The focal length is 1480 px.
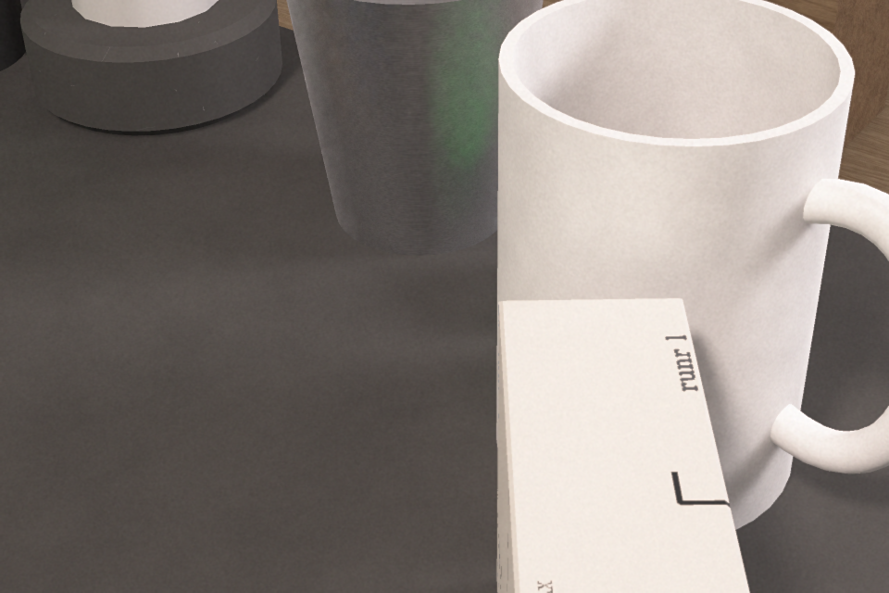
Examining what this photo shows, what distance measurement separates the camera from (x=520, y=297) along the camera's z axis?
343 mm

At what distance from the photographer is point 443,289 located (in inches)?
17.74

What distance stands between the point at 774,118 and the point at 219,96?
235mm

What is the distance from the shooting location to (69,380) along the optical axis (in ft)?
1.369

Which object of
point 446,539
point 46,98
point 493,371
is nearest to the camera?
point 446,539

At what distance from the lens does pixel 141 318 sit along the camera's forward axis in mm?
441

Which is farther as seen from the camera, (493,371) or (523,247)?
(493,371)

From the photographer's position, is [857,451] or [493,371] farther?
[493,371]

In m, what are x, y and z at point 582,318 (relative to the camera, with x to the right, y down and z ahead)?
(0.028, 0.004, 0.298)

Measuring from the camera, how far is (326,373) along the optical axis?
41.8 centimetres

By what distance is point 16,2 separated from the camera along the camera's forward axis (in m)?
0.576

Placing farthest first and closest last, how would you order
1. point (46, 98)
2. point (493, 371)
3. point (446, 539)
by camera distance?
point (46, 98) > point (493, 371) > point (446, 539)

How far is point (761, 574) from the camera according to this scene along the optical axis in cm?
35.3

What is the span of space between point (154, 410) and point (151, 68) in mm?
155

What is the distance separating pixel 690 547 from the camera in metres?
0.246

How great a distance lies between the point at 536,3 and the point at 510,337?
165mm

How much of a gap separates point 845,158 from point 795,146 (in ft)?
6.807

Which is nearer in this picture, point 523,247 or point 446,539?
point 523,247

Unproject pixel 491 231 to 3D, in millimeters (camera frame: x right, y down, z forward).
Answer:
(15, -21, 473)

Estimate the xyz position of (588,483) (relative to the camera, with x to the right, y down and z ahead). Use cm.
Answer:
(2.5, 3.3, 25.9)

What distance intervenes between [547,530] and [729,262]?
90 mm

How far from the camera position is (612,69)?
367 millimetres

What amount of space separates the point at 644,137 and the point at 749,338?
0.058 meters
